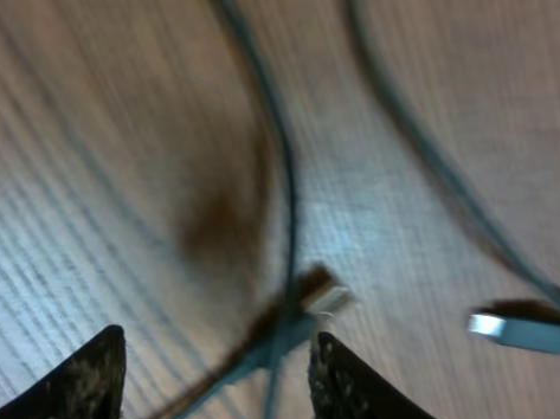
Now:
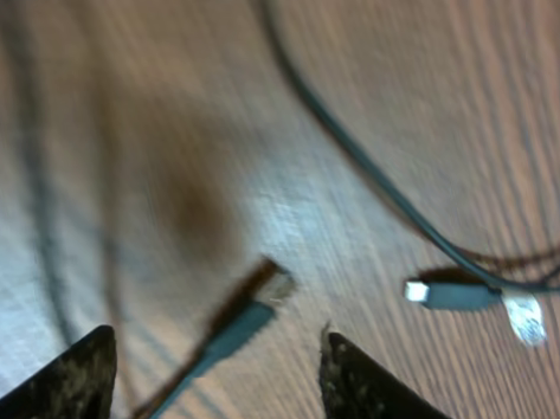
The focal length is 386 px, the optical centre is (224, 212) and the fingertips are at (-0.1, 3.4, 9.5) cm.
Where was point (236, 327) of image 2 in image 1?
[277, 337]
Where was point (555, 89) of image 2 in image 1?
out of view
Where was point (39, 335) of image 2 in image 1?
[71, 326]
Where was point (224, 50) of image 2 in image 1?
[299, 49]
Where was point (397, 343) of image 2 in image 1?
[454, 379]
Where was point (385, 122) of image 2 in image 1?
[472, 129]
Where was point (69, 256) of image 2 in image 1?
[110, 247]
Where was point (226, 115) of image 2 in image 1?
[293, 116]
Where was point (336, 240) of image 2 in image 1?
[400, 258]
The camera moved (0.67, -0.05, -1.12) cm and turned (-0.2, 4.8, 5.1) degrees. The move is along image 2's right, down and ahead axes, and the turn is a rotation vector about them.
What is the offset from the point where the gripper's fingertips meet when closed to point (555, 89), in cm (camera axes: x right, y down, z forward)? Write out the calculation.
In image 1: out of view, so can't triangulate
Estimated depth: about 13.7 cm
Right of the camera: about 11.9 cm
Down from the camera: about -4.4 cm
Offset = (right, down, depth) - fingertips = (11.9, -4.4, 13.7) - (-0.1, 3.4, 9.5) = (12.0, -7.8, 4.2) cm
If I closed now, would that point be between the fingertips? no
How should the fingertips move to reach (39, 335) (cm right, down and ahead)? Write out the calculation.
In image 1: (71, 326)
Lens distortion: small
With the camera's turn undone = (71, 326) rotated by (0.2, -4.8, -5.1) degrees = (44, 344)
Disparity in y = 344 - 335 = 9 px, too small to triangulate
Estimated depth: about 13.4 cm
Right of the camera = (x - centre x) * depth / focal length = (39 - 224) * 13.4 / 386 = -6.4 cm
Down from the camera = (y - centre y) * depth / focal length = (335 - 212) * 13.4 / 386 = 4.3 cm
Offset = (right, down, depth) - fingertips = (-6.4, 4.3, 13.4) - (-0.1, 3.4, 9.5) = (-6.3, 0.9, 3.9) cm
If I closed now, would that point be between the fingertips? no
